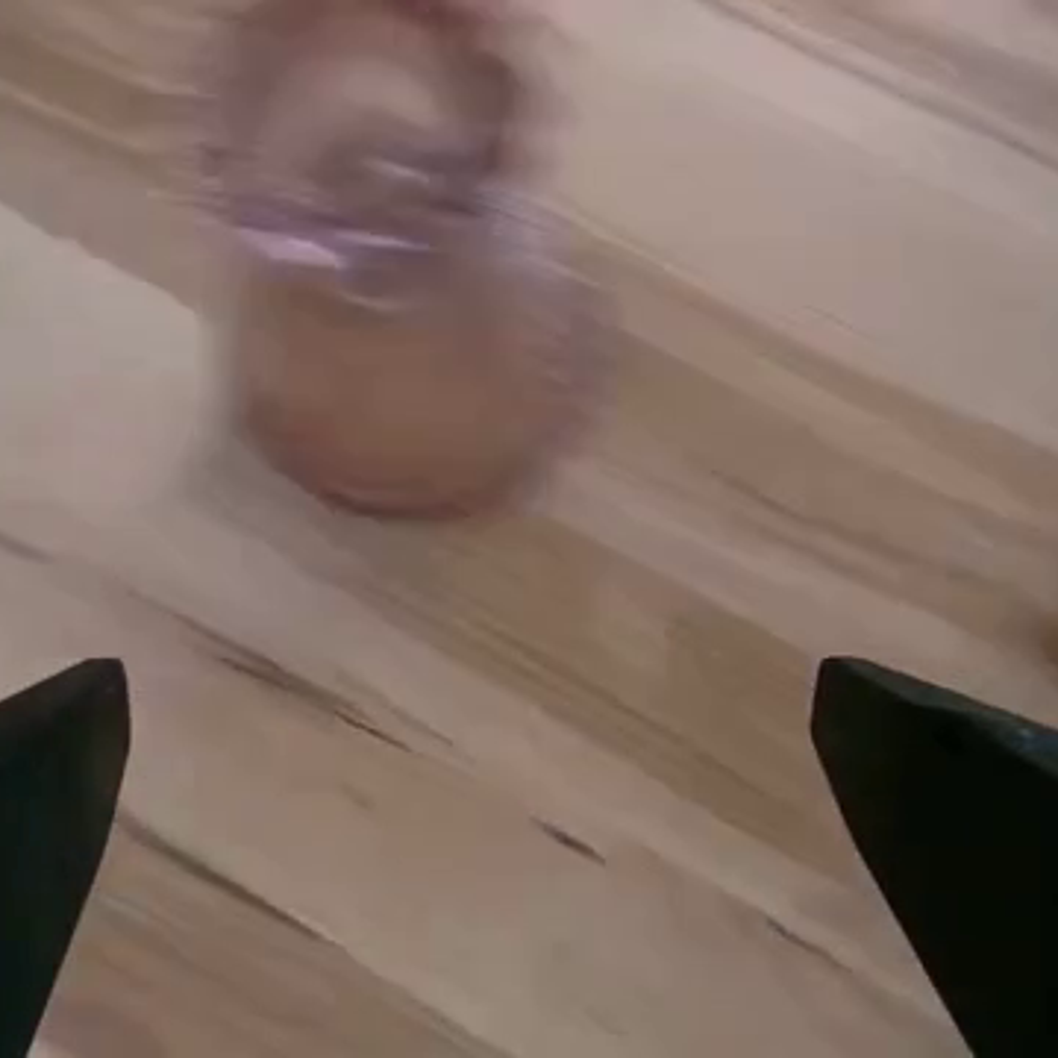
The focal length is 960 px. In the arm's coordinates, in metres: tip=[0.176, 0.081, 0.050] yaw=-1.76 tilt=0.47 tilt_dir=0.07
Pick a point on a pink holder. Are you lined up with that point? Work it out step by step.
Pink holder: pixel (398, 280)
Spot straight below the gripper: (502, 664)
Error right in the picture ≈ -0.019 m
Error up in the picture ≈ 0.074 m
Picture right, in the arm's axes = (cos(yaw), sin(yaw)) = (cos(-1.76), sin(-1.76)) = (-0.188, -0.982)
Picture up, in the arm's axes = (-sin(yaw), cos(yaw)) = (0.982, -0.188)
Move = error right × picture right + error up × picture up = -0.019 × (-0.188, -0.982) + 0.074 × (0.982, -0.188) = (0.076, 0.005) m
New position = tip + move = (0.176, 0.081) + (0.076, 0.005) = (0.252, 0.086) m
Length of the move = √(0.076² + 0.005²) = 0.076 m
Lined up (within 0.02 m)? 0.076 ≥ 0.02, so no
